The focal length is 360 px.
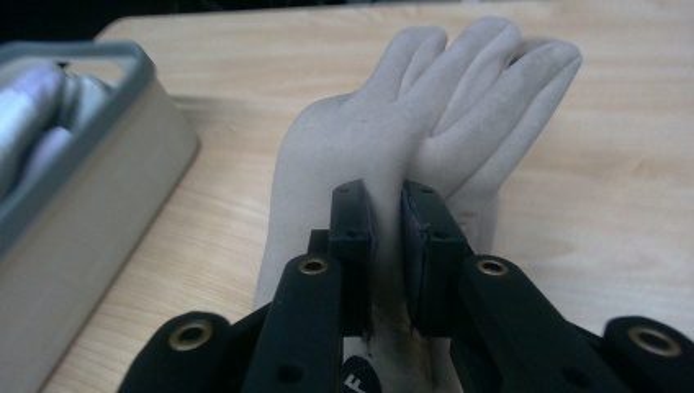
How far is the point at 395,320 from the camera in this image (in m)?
0.09

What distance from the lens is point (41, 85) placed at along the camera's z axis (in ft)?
0.85

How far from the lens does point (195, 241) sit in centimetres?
25.5

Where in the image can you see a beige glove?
(410, 140)

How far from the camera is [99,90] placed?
0.29 meters

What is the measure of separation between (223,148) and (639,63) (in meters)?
0.32

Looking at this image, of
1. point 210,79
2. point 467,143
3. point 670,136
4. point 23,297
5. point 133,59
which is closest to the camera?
point 467,143

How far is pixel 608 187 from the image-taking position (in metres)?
0.21

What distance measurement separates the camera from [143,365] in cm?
5.0

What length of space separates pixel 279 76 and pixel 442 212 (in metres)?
0.30

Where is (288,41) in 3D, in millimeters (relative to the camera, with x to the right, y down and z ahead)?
(-61, -164, 377)

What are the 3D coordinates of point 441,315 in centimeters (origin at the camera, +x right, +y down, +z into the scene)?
(2.1, 2.6, 7.8)

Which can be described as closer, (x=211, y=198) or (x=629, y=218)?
(x=629, y=218)

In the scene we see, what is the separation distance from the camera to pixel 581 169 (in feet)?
0.71

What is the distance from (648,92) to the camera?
0.24 metres

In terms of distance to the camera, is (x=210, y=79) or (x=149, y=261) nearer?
(x=149, y=261)

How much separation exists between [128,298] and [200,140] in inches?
5.67

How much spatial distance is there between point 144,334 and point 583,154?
0.981ft
